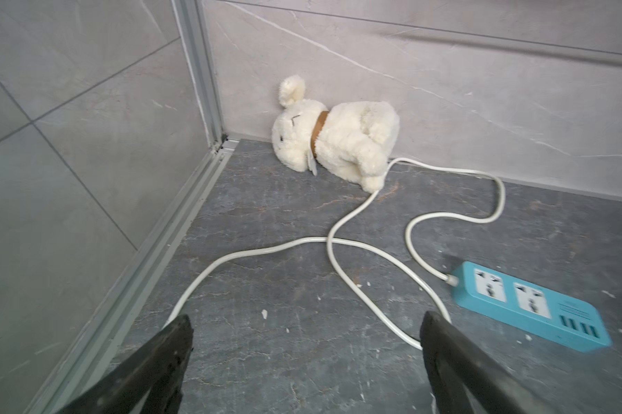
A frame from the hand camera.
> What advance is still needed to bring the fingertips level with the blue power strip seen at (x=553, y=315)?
About 131 mm
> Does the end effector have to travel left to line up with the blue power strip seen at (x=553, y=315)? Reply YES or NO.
NO
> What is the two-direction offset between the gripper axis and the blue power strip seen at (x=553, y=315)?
304 mm to the right, 163 mm down
